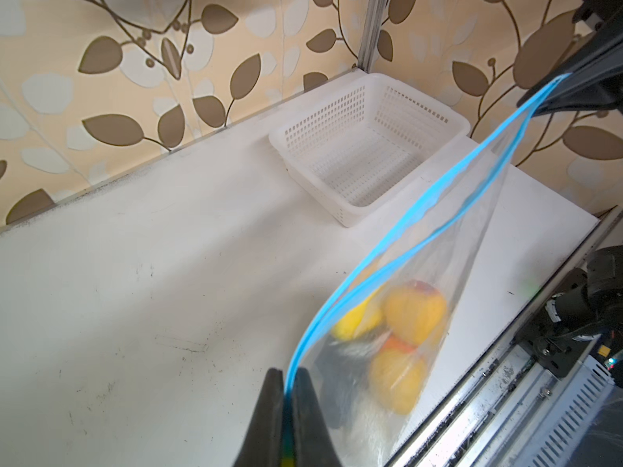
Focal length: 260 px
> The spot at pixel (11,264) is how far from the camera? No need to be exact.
It's 18 inches away.
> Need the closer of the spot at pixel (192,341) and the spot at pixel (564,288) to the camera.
The closer one is the spot at pixel (192,341).
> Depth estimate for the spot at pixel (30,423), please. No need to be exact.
It's roughly 13 inches from the lens.
